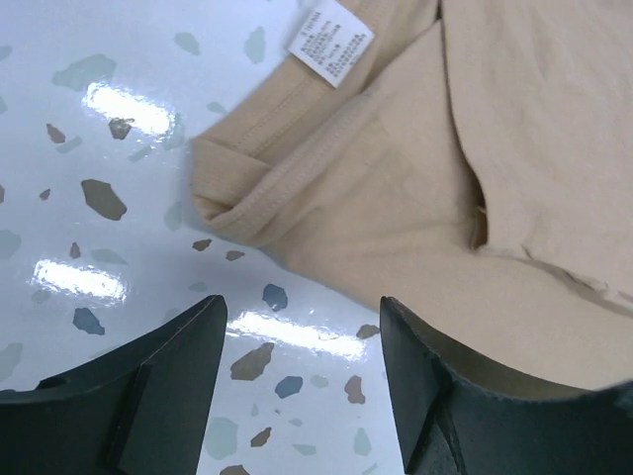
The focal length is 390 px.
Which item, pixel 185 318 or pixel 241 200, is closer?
pixel 185 318

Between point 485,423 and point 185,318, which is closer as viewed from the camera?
point 485,423

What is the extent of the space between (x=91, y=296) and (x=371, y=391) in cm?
15.7

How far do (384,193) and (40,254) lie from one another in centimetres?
16.6

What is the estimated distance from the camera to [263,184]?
0.566 feet

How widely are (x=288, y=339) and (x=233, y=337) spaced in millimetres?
29

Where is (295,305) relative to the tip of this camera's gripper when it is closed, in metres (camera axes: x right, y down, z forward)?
(-0.007, 0.010, 0.056)

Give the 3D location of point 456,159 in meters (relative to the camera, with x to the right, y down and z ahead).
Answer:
(0.079, -0.048, 0.226)

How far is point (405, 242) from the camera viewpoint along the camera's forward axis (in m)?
0.221

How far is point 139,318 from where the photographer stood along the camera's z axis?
0.179 m

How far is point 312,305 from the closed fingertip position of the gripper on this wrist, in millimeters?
60

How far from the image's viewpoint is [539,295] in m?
0.263

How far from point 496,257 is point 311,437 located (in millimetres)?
157

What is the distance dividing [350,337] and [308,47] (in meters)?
0.154

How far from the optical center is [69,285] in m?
0.168

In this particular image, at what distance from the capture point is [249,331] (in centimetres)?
19.8

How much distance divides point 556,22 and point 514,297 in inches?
6.95

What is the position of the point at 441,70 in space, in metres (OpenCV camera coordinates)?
(0.067, -0.096, 0.216)

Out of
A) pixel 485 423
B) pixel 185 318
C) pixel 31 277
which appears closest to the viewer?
pixel 485 423

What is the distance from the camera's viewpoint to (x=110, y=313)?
17.5 centimetres

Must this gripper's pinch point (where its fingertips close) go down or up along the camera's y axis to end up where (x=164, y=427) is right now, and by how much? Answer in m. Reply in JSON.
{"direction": "down", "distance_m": 0.019}

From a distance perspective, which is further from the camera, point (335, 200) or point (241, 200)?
point (335, 200)

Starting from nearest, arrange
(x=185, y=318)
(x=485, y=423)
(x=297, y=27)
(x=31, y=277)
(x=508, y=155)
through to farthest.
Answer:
1. (x=485, y=423)
2. (x=185, y=318)
3. (x=31, y=277)
4. (x=297, y=27)
5. (x=508, y=155)

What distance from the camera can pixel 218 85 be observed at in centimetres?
17.9

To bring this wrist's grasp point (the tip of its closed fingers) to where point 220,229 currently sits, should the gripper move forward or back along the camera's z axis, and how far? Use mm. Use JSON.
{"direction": "forward", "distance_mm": 26}

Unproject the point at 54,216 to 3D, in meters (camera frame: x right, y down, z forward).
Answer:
(-0.115, -0.010, 0.163)

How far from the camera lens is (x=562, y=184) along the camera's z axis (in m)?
0.257
